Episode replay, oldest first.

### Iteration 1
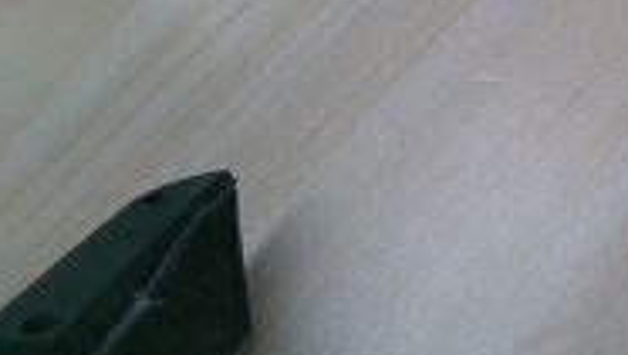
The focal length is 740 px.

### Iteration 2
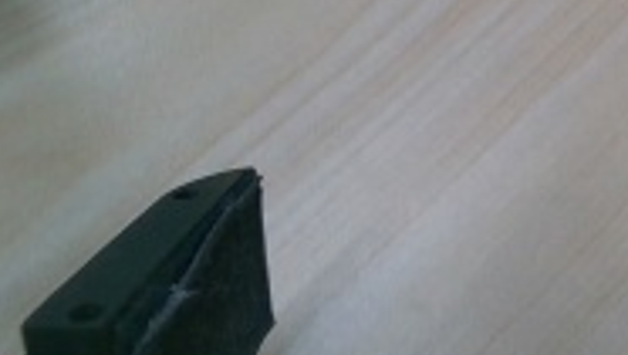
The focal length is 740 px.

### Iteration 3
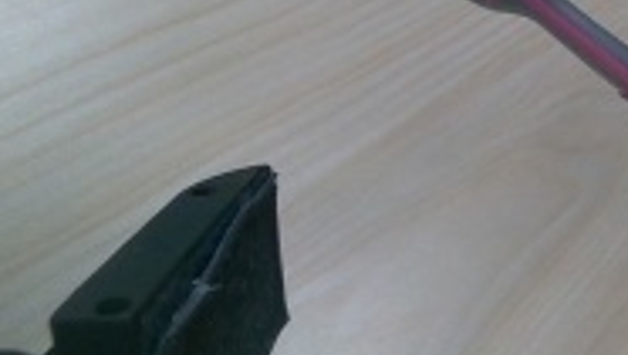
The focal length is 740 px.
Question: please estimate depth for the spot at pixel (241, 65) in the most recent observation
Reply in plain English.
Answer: Looks like 259 mm.

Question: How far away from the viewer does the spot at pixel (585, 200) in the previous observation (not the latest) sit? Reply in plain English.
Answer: That's 138 mm.

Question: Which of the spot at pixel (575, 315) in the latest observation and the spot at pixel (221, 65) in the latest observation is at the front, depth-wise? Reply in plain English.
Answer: The spot at pixel (575, 315) in the latest observation.

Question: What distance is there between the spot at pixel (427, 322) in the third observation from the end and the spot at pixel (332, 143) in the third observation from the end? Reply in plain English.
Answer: Best guess: 33 mm.

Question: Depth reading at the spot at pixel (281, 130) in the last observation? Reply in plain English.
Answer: Its depth is about 245 mm.

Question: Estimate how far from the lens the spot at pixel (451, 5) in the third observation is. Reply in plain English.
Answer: That's 291 mm.

